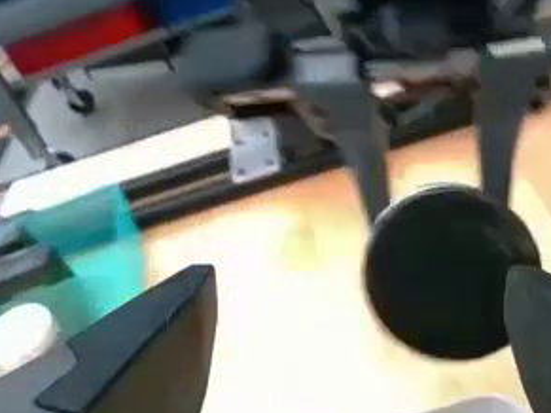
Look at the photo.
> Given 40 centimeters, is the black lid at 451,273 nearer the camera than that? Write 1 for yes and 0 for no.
1
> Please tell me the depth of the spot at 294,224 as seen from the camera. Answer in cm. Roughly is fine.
I'd estimate 57 centimeters.
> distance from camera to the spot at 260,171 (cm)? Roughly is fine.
The depth is 61 centimeters.
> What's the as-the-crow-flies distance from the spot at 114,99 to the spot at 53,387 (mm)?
Approximately 2916 millimeters.
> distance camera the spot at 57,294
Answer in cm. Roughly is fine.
About 51 centimeters.
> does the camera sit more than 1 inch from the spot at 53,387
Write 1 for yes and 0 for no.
1
